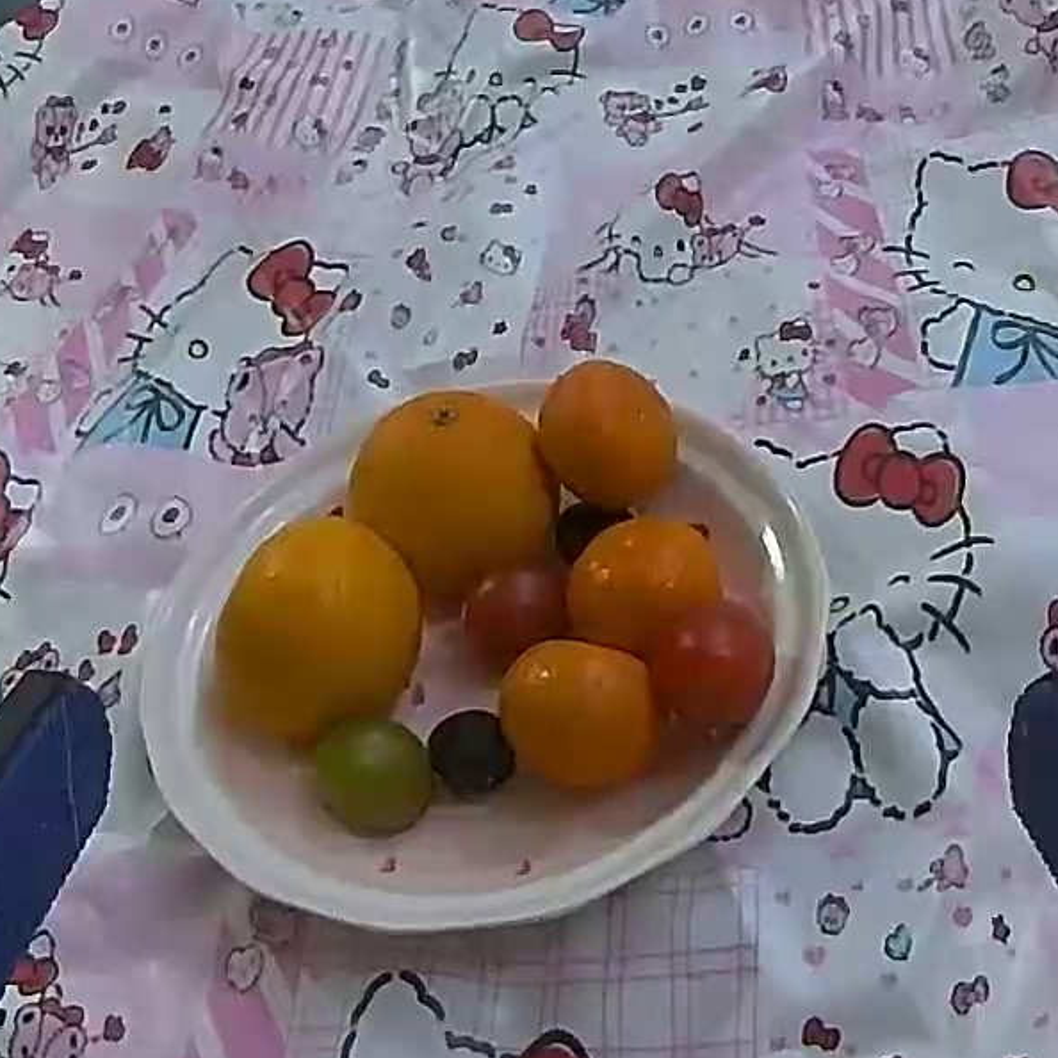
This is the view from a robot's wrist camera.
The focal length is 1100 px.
**If a scanner read the photo column by column starting from the left, which would it reach first: the green fruit at (369, 761) or the red tomato at (715, 658)?**
the green fruit

**Would it be wrong to say the green fruit at (369, 761) is in the right half of the picture?**
yes

